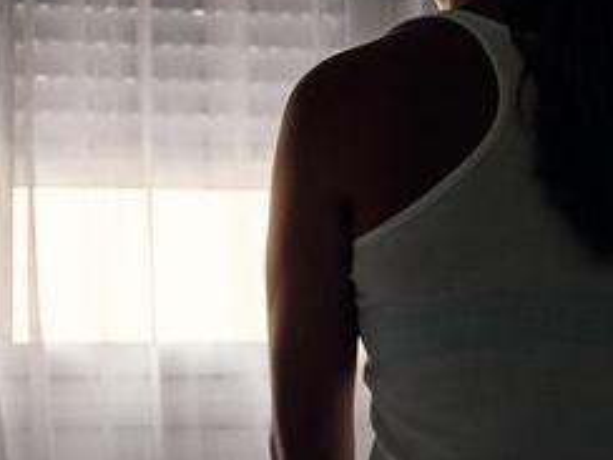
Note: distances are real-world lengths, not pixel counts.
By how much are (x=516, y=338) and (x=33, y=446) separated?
4.55ft

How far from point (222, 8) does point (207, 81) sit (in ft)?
0.35

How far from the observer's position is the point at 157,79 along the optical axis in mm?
2443

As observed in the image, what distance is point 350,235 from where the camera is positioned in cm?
112

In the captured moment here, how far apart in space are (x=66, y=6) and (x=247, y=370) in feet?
1.91

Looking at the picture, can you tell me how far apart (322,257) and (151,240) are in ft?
4.17

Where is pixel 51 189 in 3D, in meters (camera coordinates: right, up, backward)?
(-0.36, 0.06, -2.37)

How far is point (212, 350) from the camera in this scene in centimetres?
244

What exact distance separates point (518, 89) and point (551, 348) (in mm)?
161

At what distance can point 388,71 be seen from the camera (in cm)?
110

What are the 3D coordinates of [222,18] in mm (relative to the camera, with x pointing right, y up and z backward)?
(-122, 305, -2454)

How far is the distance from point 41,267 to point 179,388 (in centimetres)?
26

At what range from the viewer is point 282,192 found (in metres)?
1.15

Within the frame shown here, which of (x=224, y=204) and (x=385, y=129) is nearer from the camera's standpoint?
(x=385, y=129)

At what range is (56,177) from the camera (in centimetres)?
238

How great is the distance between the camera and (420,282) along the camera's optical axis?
1068 millimetres

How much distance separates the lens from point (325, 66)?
3.69ft

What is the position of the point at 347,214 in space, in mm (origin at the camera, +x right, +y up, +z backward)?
(27, 10, -1118)

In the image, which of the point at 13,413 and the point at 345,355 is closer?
the point at 345,355

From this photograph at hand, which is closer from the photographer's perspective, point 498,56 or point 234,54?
point 498,56

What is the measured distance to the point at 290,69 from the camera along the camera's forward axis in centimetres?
250
